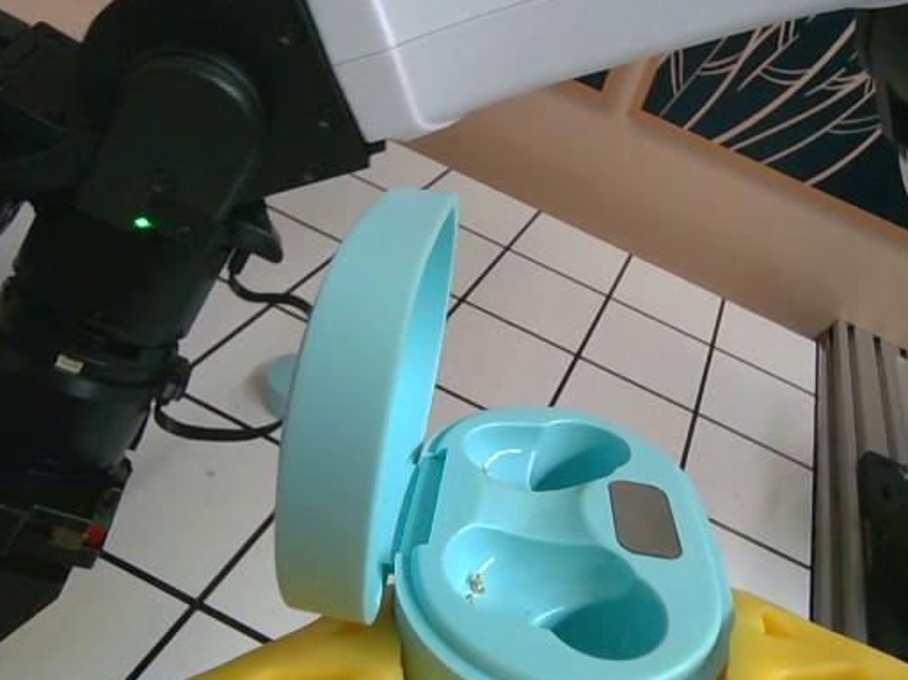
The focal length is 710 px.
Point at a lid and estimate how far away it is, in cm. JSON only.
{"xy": [361, 393], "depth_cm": 6.6}
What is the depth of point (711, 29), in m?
0.198
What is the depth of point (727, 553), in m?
0.442
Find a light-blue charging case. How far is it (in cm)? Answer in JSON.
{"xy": [542, 540], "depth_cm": 8.3}
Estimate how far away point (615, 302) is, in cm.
61.7
